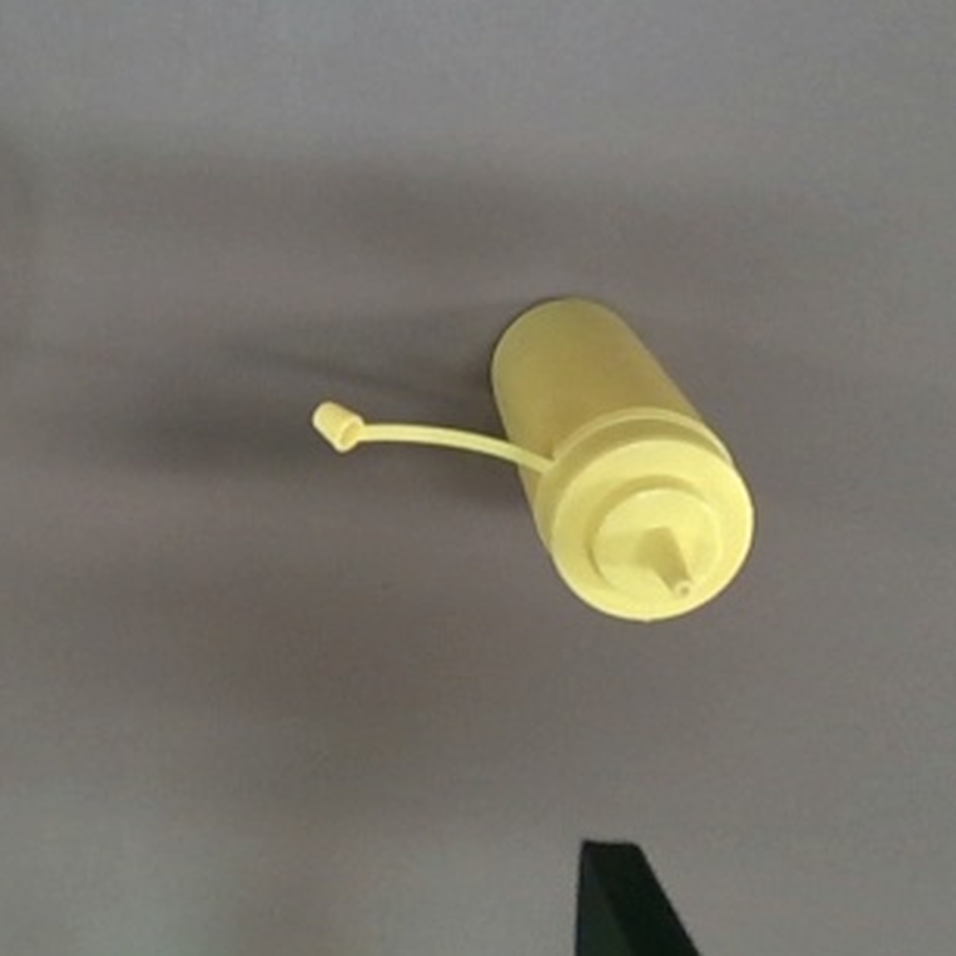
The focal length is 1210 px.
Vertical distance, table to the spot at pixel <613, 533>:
172 mm
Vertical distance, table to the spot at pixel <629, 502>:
171 mm
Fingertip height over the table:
364 mm
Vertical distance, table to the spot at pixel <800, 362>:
0 mm
